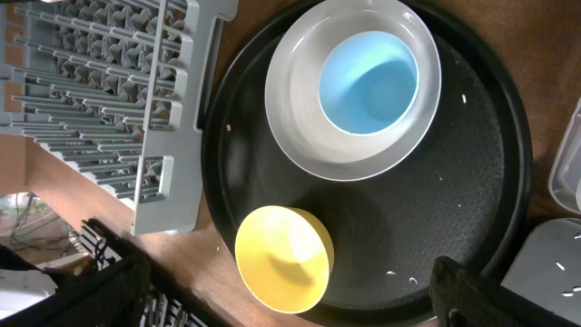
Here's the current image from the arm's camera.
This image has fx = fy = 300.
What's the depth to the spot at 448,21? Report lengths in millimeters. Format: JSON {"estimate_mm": 252}
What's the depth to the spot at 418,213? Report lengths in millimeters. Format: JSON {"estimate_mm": 292}
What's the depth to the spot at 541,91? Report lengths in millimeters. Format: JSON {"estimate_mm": 240}
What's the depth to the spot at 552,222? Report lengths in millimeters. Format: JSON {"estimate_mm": 239}
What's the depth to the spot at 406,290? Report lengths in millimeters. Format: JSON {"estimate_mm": 302}
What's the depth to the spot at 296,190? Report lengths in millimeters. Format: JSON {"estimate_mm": 361}
